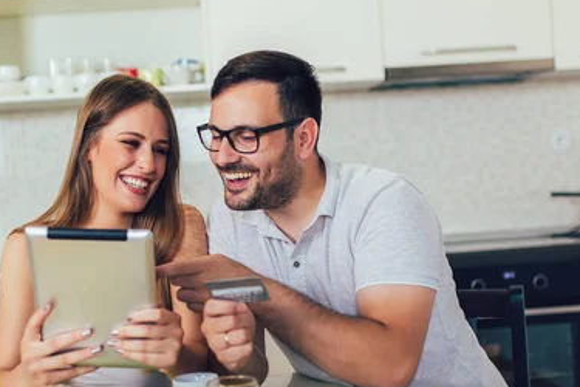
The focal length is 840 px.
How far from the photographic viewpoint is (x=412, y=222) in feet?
5.33

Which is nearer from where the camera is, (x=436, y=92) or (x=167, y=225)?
(x=167, y=225)

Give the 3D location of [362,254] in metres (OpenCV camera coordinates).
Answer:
(0.14, 0.12, 1.62)

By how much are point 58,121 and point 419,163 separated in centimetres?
145

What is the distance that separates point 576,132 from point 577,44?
1.56ft

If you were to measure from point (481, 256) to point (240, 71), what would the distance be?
53.7 inches

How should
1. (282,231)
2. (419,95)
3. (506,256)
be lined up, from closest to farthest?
(282,231) → (506,256) → (419,95)

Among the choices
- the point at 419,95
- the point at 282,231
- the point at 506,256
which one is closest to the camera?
the point at 282,231

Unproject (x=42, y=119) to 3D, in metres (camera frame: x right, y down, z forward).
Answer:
(-0.97, -0.29, 3.26)

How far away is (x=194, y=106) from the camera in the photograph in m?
3.32

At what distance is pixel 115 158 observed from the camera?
1.90 meters

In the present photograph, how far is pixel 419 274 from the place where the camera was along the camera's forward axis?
155 cm

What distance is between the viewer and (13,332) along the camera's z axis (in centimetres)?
175

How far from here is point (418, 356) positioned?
1.49m

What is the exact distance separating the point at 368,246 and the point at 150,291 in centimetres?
49

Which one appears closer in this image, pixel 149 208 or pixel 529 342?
pixel 149 208

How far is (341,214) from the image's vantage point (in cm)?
170

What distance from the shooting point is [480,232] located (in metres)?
3.44

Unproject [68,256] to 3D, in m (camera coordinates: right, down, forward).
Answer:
(-0.34, 0.10, 1.26)

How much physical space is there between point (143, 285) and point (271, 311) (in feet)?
0.97

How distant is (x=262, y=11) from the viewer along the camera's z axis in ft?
9.88

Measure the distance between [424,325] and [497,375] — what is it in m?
0.30

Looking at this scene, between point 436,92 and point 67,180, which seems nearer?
point 67,180
